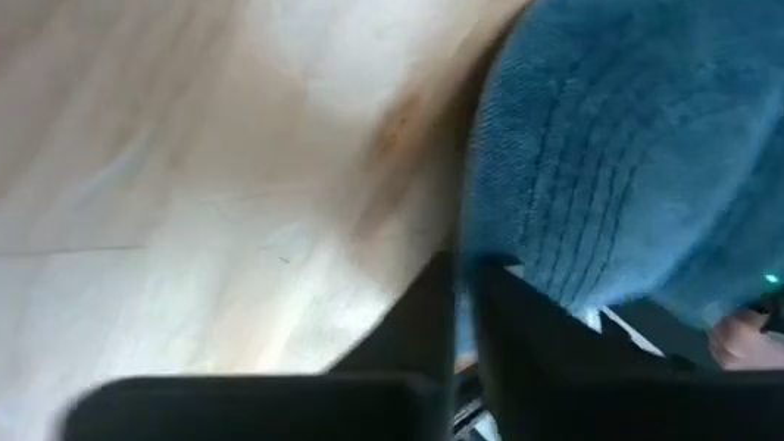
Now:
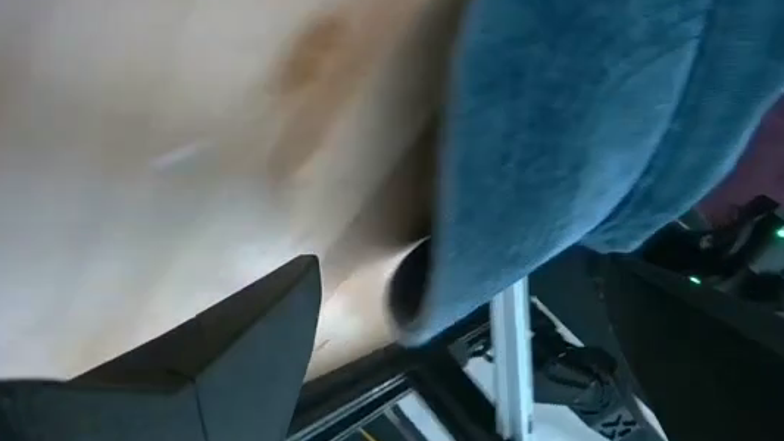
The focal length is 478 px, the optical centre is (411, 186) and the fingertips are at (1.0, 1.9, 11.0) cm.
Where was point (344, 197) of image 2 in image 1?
[422, 241]
